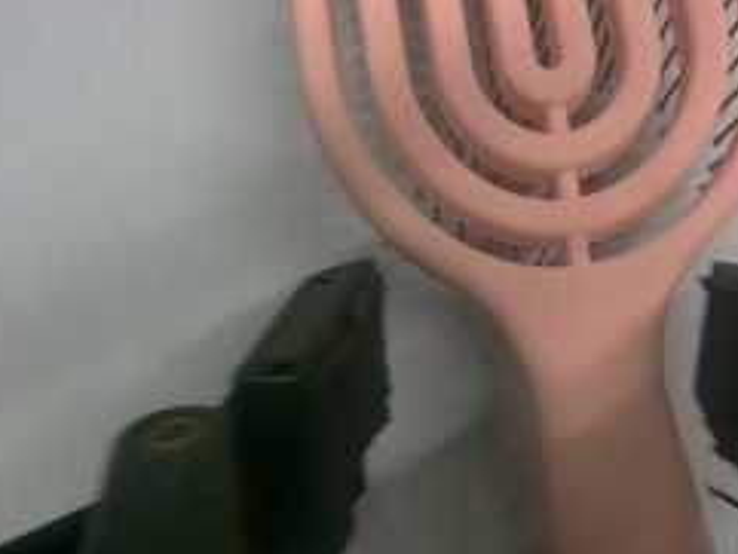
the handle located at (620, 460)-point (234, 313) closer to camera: The handle located at (620, 460).
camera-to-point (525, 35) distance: 0.086 m.
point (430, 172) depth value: 0.086 m.
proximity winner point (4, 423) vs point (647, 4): Point (647, 4).
